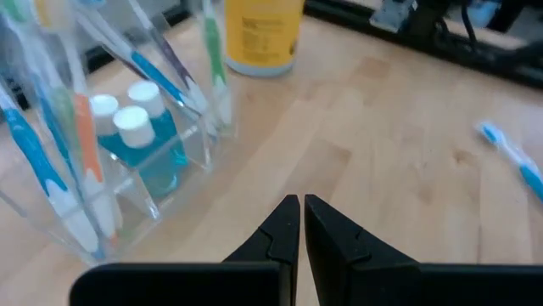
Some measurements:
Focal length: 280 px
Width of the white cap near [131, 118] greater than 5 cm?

No

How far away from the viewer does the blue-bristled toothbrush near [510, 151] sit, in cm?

32.4 cm

